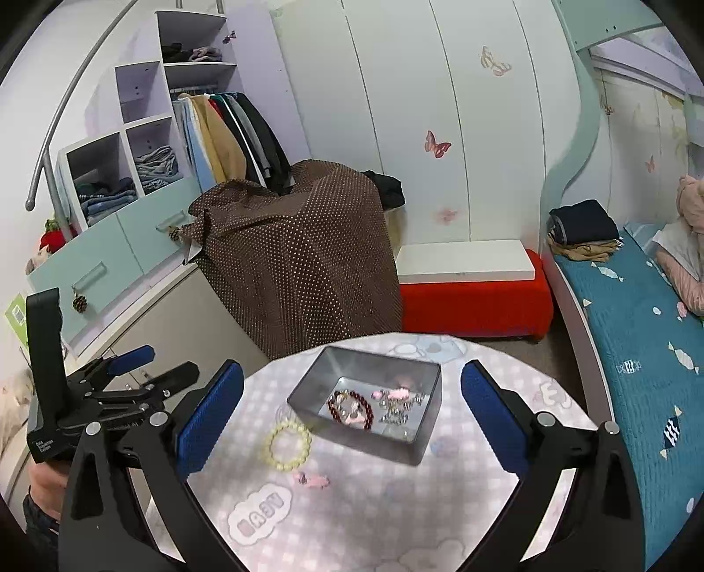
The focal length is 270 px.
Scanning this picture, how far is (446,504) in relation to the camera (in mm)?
185

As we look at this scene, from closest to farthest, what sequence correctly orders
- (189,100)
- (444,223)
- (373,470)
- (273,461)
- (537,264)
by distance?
1. (373,470)
2. (273,461)
3. (189,100)
4. (537,264)
5. (444,223)

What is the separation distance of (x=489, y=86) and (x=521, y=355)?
121.2 centimetres

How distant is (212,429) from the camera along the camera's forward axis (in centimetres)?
7.2

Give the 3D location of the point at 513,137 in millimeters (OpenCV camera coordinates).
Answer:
(717, -661, 911)

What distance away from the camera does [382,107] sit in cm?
103.8

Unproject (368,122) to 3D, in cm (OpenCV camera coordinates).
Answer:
(7.7, -76.6, 109.9)

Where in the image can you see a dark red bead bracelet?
[350,407]

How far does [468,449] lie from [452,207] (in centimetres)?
118.5

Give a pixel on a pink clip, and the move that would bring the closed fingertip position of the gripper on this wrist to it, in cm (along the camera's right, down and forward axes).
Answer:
[315,481], offset (-4.0, 17.4, 10.9)

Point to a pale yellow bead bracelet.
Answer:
(288,445)

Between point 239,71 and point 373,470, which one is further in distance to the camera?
point 239,71

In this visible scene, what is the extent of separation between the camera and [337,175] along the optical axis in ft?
2.87

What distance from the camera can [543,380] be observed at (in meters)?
0.26

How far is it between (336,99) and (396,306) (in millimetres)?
1003

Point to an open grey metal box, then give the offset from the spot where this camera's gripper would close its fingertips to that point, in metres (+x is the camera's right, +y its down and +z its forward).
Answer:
(423, 440), offset (0.068, 0.111, 0.096)

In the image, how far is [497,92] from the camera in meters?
0.82

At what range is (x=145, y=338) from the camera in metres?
0.63

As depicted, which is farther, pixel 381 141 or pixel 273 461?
pixel 381 141

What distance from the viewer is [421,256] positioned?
4.082 ft

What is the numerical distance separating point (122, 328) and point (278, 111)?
116.2 cm
